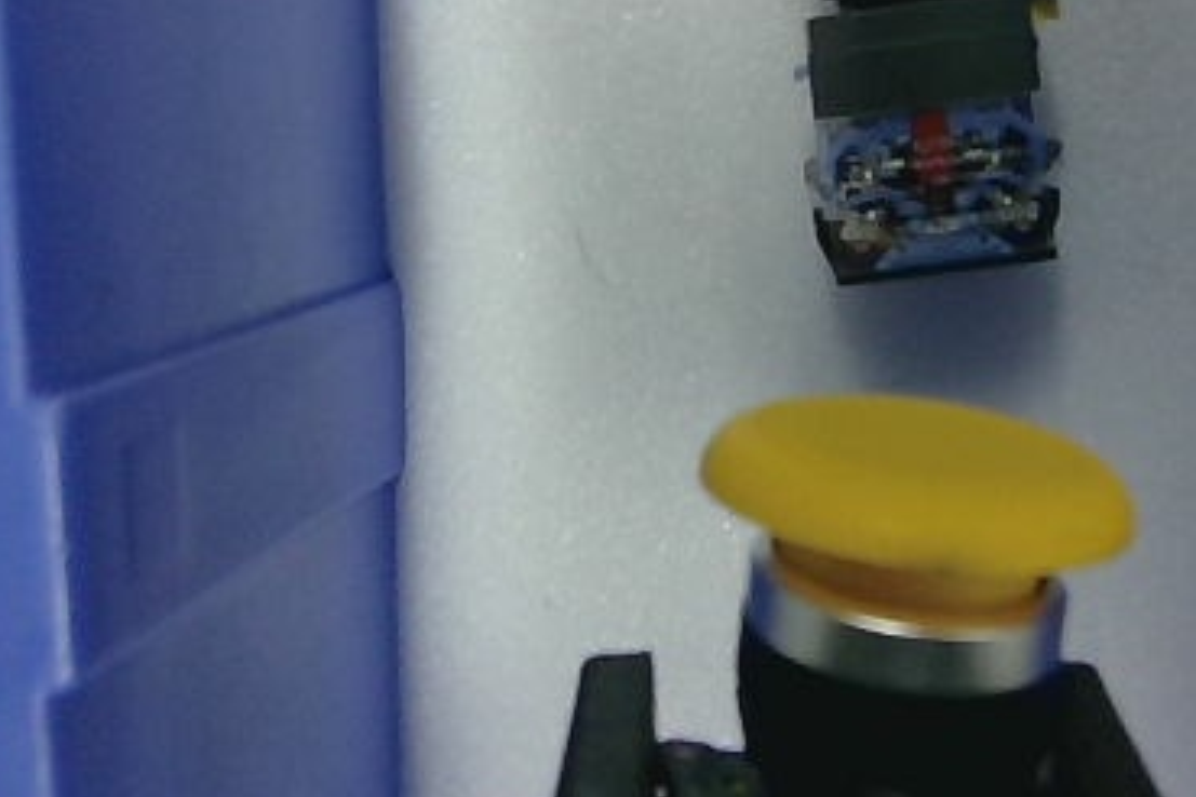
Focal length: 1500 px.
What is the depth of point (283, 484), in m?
0.205
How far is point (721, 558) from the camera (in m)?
0.252
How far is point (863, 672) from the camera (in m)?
0.133
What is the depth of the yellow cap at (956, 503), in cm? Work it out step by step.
Actual size ≈ 3.9 cm
Endpoints: (727, 503), (1132, 503)
Apparent size = 1132 - 727 = 405 px
Distance from the camera = focal length · actual size / apparent size = 1500 · 3.9 / 405 = 14.4 cm
